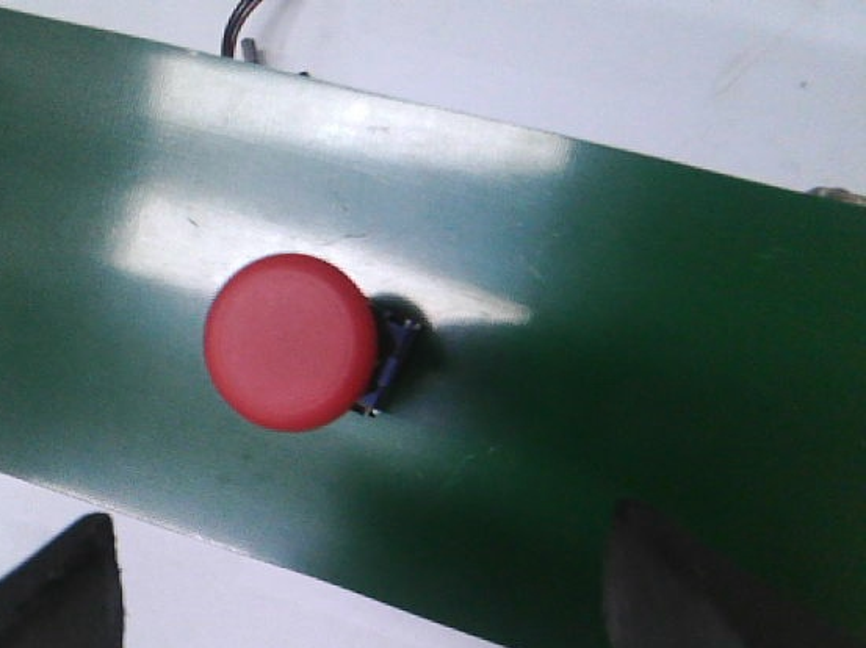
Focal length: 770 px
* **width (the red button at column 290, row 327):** 3.4 centimeters.
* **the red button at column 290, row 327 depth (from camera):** 15.1 centimeters.
